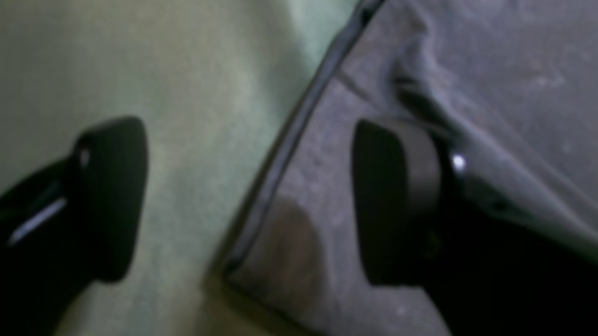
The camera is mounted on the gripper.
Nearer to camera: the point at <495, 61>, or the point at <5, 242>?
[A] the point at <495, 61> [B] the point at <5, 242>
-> B
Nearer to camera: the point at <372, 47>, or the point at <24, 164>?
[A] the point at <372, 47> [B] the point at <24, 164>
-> B
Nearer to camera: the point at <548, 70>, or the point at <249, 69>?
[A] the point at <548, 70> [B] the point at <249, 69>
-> B
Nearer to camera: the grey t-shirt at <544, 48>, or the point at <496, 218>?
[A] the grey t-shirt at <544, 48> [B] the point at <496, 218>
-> B
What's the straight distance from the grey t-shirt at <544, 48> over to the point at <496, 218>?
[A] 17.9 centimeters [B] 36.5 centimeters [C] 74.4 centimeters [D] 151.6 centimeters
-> A
